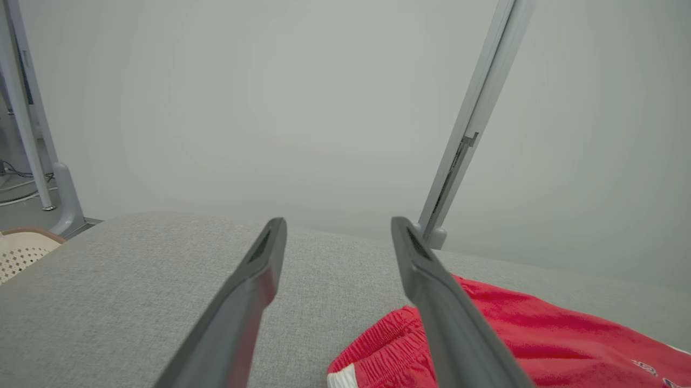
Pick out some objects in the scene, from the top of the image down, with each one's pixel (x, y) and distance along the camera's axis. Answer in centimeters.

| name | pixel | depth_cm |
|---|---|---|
| white partition panel | [337, 116] | 60.0 |
| white partition panel | [582, 161] | 62.0 |
| red garment | [556, 346] | 21.1 |

